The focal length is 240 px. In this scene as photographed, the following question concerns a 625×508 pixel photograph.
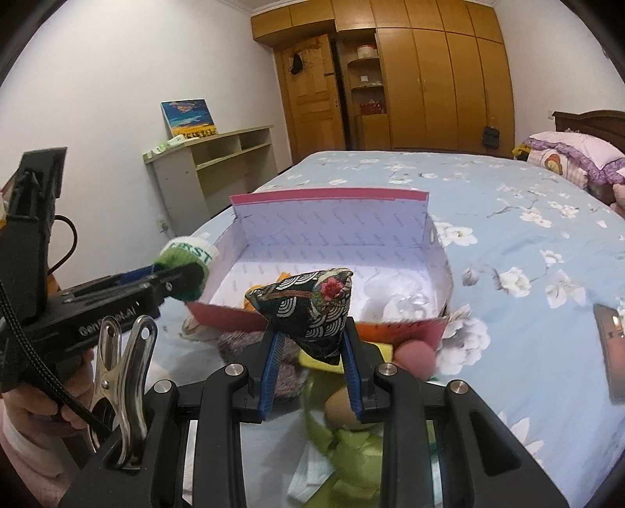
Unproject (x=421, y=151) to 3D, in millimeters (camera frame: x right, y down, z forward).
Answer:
(1240, -1274, 2345)

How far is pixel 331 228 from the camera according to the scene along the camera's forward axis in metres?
0.33

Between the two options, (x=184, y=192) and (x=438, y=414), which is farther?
(x=184, y=192)

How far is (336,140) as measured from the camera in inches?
113.20

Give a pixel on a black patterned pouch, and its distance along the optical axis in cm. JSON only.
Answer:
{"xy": [307, 307], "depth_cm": 9.8}

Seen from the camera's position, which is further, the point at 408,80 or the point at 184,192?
the point at 408,80

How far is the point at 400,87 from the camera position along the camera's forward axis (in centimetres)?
199.3

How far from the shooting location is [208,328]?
262mm

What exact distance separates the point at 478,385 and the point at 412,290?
116 millimetres

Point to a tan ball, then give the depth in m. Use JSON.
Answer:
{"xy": [342, 408], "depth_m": 0.147}

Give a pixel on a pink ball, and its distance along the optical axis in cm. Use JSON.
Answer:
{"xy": [416, 358], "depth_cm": 16.4}

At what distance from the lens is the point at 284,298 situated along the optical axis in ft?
0.33

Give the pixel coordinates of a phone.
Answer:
(611, 344)

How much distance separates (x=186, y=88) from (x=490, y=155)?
3.16 metres

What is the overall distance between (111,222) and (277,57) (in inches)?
122.82

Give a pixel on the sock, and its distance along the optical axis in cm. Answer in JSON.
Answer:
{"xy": [188, 254], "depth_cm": 17.2}

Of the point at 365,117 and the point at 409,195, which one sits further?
the point at 365,117

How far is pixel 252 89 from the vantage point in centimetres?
216.8

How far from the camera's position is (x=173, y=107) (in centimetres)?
123.4

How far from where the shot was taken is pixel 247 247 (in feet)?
1.26

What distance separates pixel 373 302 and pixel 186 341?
8.70 inches

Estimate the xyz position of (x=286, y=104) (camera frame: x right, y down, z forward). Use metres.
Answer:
(-0.381, -2.242, 2.865)
